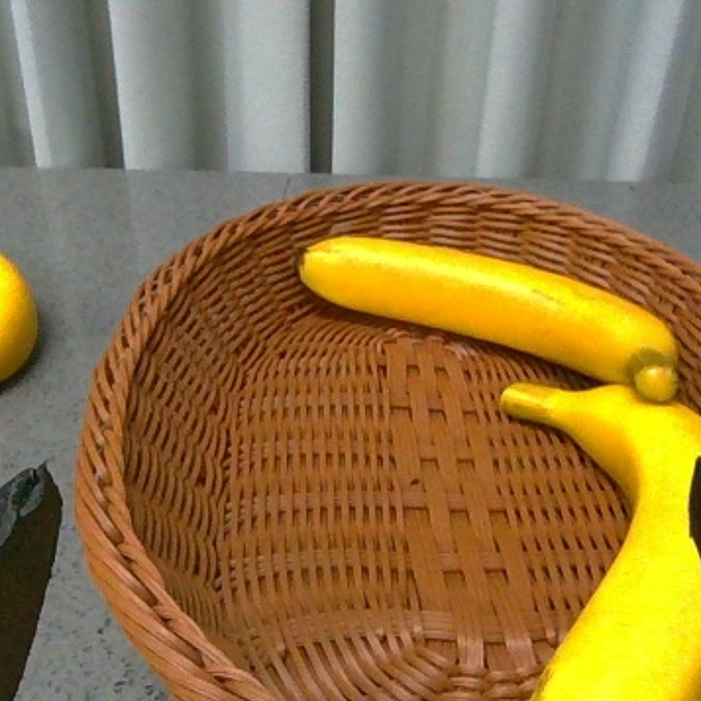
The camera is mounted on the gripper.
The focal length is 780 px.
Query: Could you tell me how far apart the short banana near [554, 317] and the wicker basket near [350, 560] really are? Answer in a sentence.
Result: The Euclidean distance from the short banana near [554, 317] to the wicker basket near [350, 560] measures 14.4 cm.
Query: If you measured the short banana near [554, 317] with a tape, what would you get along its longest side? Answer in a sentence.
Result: The estimate for the length of the short banana near [554, 317] is 17.7 cm.
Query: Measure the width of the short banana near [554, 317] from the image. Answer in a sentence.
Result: To grasp the short banana near [554, 317], the gripper must open about 3.8 cm.
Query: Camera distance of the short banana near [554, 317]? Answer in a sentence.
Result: The camera's distance to the short banana near [554, 317] comes out to 34.2 cm.
